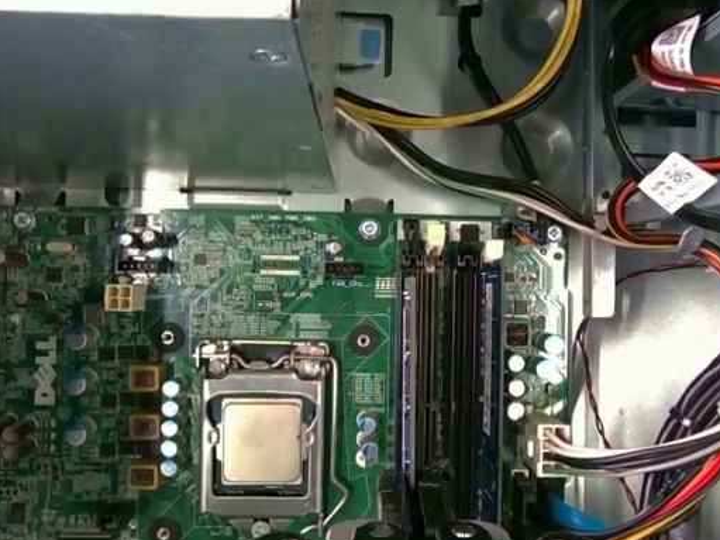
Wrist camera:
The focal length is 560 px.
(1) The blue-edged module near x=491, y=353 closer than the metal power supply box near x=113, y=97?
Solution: No.
